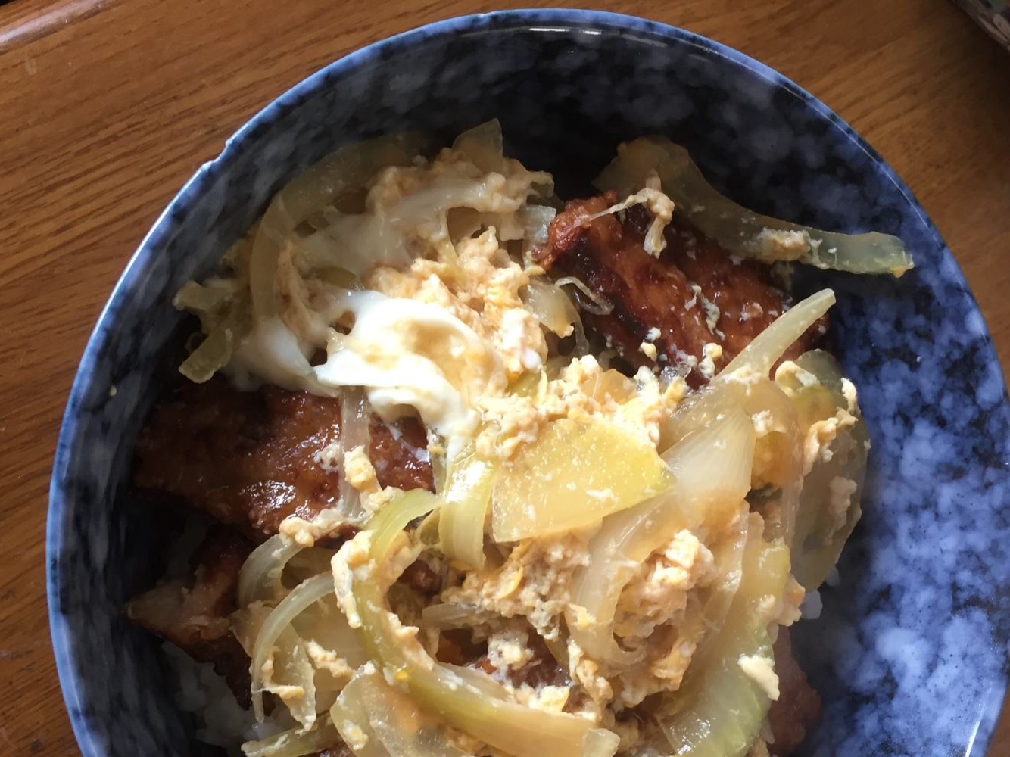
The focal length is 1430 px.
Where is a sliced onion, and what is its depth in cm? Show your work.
Location: (747, 221)
Endpoints: (611, 163), (902, 272)
Apparent span = √((902 - 611)² + (272 - 163)²) = 311 px
Physical span ≈ 5.4 cm
Depth = focal length × physical span / apparent span = 1430 × 5.4 / 311 = 24.8 cm
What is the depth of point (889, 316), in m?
0.245
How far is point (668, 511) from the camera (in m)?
0.222
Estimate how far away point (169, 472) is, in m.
0.226
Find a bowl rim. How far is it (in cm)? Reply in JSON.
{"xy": [69, 431], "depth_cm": 20.2}
